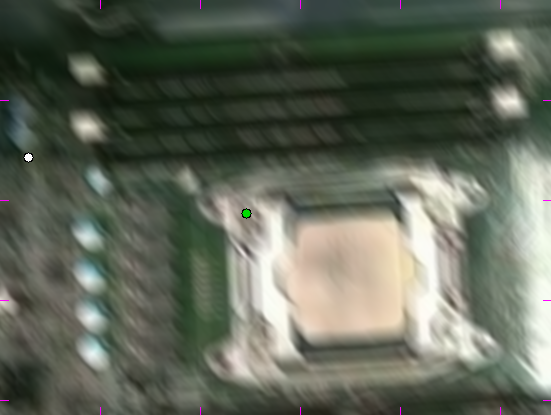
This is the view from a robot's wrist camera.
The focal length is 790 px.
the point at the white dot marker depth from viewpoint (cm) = 28.7
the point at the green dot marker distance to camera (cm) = 28.2
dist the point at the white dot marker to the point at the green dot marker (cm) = 8.3
